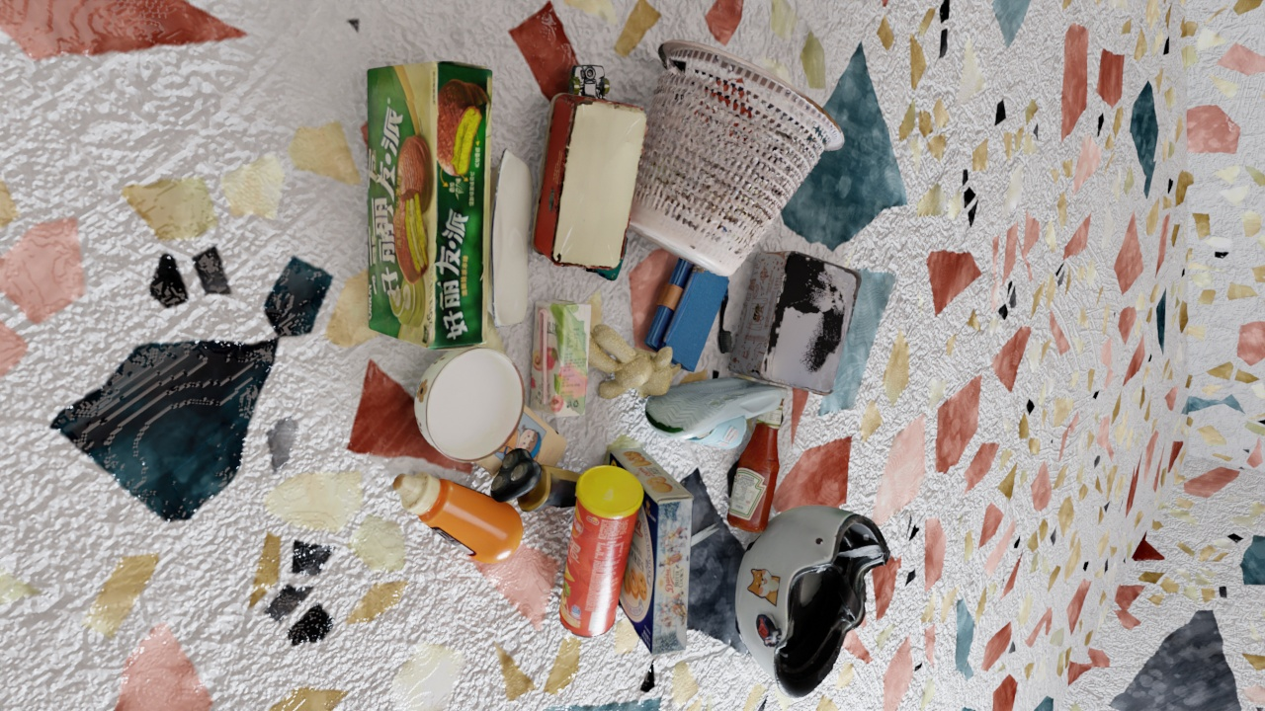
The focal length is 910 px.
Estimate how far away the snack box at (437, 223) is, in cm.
79.6
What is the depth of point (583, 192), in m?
0.881
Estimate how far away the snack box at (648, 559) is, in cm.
103.9
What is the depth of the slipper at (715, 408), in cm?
115.2
